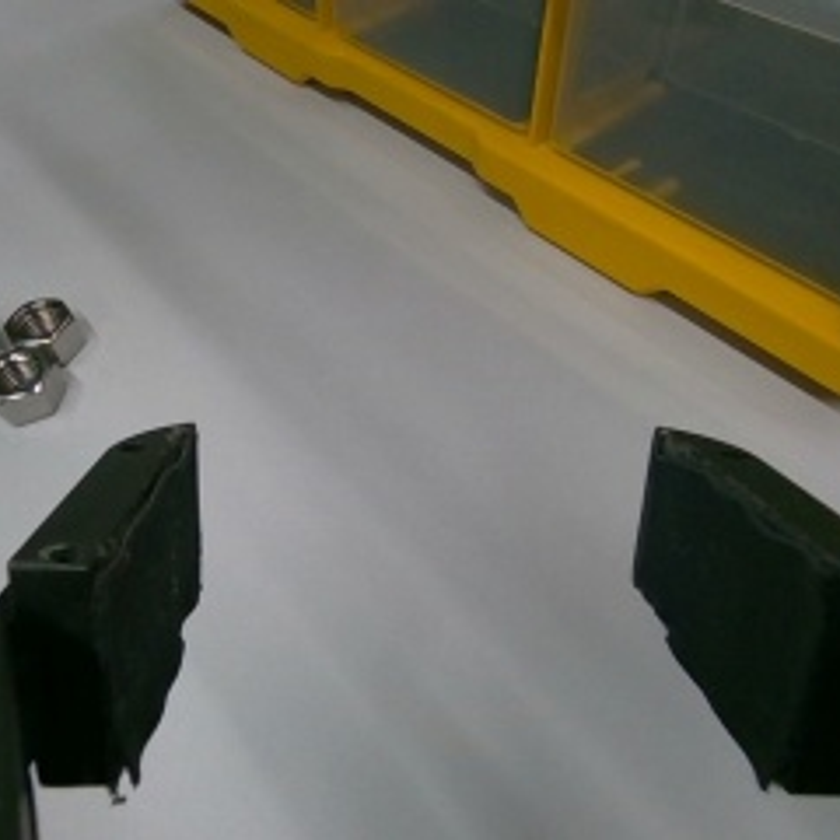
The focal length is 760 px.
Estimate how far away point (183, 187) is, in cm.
30.6
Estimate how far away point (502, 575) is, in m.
0.191
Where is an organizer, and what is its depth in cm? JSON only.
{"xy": [796, 159], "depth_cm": 19.8}
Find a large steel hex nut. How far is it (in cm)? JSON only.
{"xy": [43, 323], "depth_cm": 24.7}
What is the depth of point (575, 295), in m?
0.249
